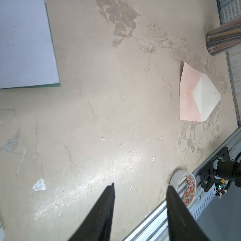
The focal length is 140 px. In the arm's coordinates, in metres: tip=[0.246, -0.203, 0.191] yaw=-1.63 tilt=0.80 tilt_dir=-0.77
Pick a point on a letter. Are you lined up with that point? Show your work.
Letter: pixel (15, 43)
Where the gripper would land, going straight down: (82, 156)
Offset right in the picture: about -0.098 m
Offset up in the picture: about 0.157 m
Picture right, in the arm's axes = (cos(yaw), sin(yaw)) = (cos(-1.63), sin(-1.63)) = (-0.059, -0.998)
Picture up, in the arm's axes = (-sin(yaw), cos(yaw)) = (0.998, -0.059)
Move = offset right * picture right + offset up * picture up = -0.098 * (-0.059, -0.998) + 0.157 * (0.998, -0.059) = (0.162, 0.089) m
New position = tip + move = (0.246, -0.203) + (0.162, 0.089) = (0.408, -0.114) m
Distance to move = sqrt(0.162^2 + 0.089^2) = 0.185 m
Lined up (within 0.02 m)? 0.185 >= 0.02, so no
